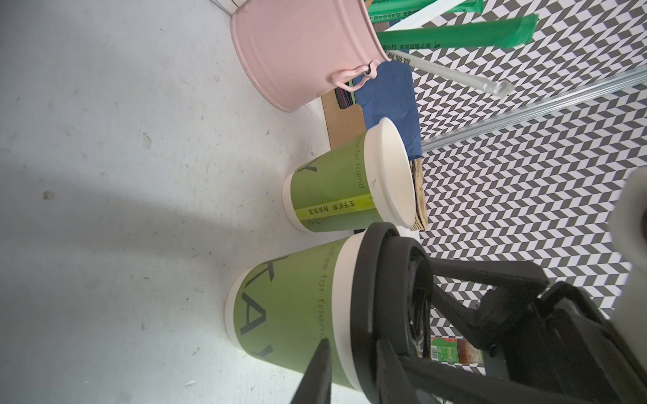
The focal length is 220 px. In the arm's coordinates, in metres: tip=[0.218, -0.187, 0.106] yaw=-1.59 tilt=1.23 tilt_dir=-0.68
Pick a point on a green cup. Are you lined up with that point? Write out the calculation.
Green cup: pixel (290, 307)
Going straight down, the gripper lands at: (206, 333)
Gap right in the image ~ 0.009 m
Gap up in the image ~ 0.014 m
Image right, in the arm's axes = (cos(yaw), sin(yaw)) = (cos(-1.59), sin(-1.59)) = (-0.019, -1.000)
Image up, in the arm's axes = (-sin(yaw), cos(yaw)) = (1.000, -0.019)
Move = gap right * image right + gap up * image up = 0.009 * (-0.019, -1.000) + 0.014 * (1.000, -0.019) = (0.014, -0.009) m
New position = tip + move = (0.218, -0.187) + (0.014, -0.009) = (0.232, -0.196) m
Distance to move = sqrt(0.014**2 + (-0.009)**2) = 0.017 m
Lined up (within 0.02 m)? 0.017 < 0.02, so yes
